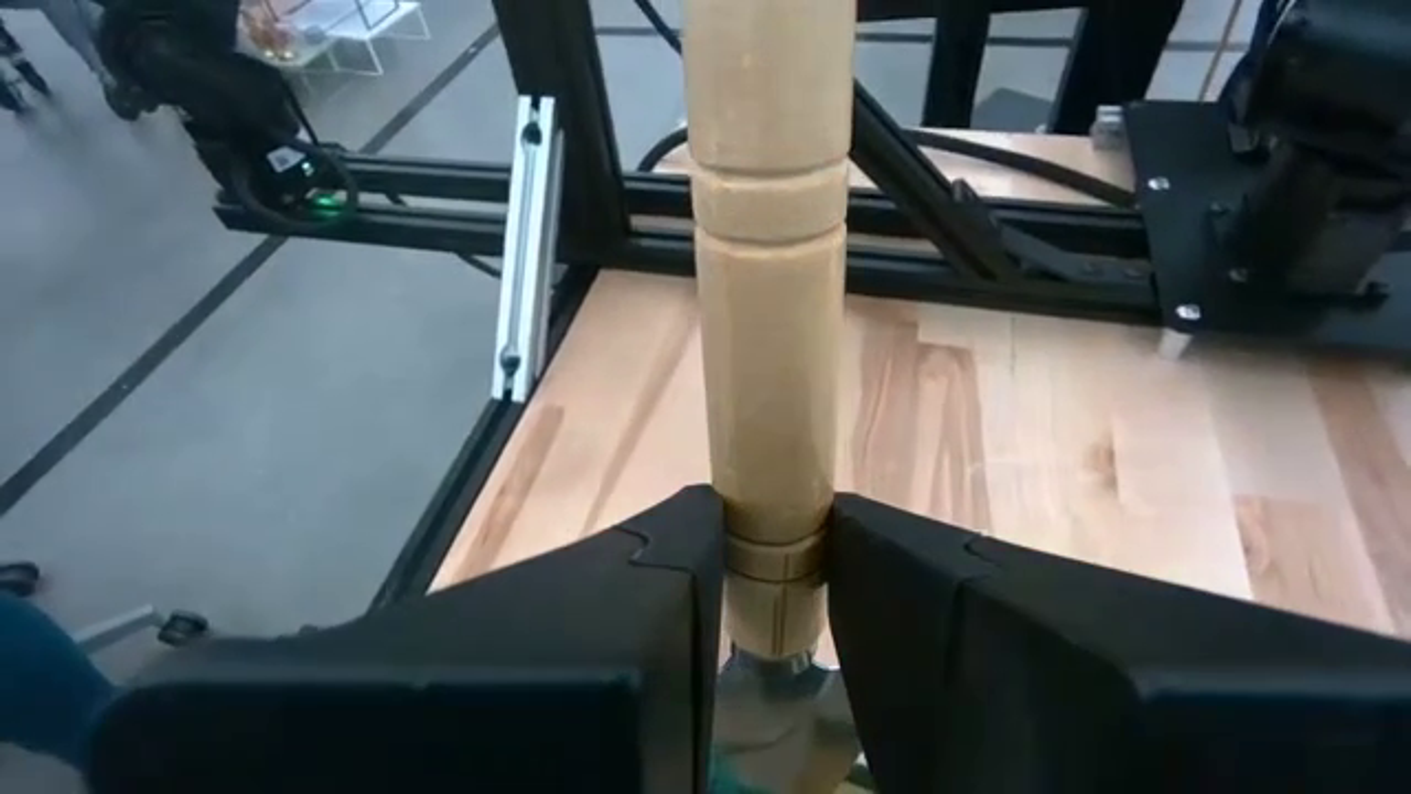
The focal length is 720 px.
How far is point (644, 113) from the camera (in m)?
2.250
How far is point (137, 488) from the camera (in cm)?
145.5
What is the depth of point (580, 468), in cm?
33.9
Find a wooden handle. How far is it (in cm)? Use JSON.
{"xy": [766, 45], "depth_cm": 6.7}
